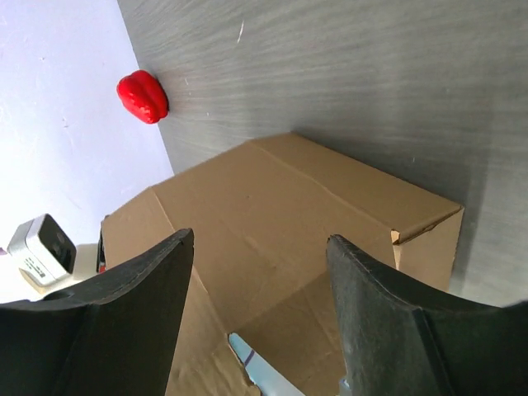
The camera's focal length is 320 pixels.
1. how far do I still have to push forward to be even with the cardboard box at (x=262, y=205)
About 5.1 centimeters along the axis.
